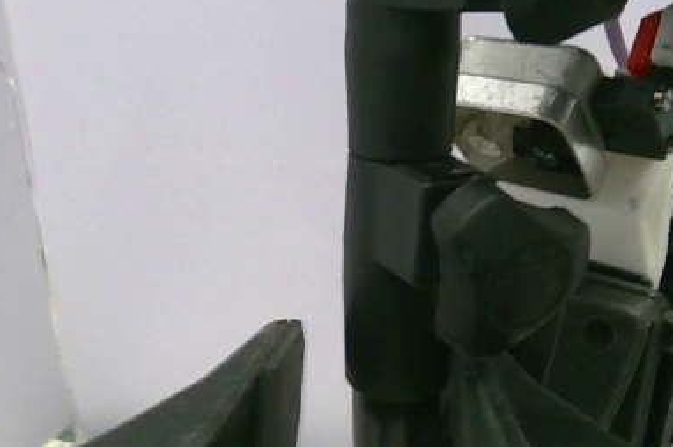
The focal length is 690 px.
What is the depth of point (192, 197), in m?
0.67
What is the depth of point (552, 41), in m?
0.10
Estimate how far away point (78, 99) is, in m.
0.65
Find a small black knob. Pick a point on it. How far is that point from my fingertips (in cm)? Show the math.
Where the fingertips would meet: pixel (374, 340), depth: about 14.9 cm
Small black knob: pixel (511, 257), depth: about 10.1 cm
Forward = object depth - fingertip depth = 10.1 - 14.9 = -4.8 cm
Right of the fingertips: about 2.2 cm
Down from the fingertips: about -1.8 cm
Straight-line distance = sqrt(forward^2 + right^2 + down^2) = sqrt((-4.8)^2 + 2.2^2 + (-1.8)^2) = 5.6 cm
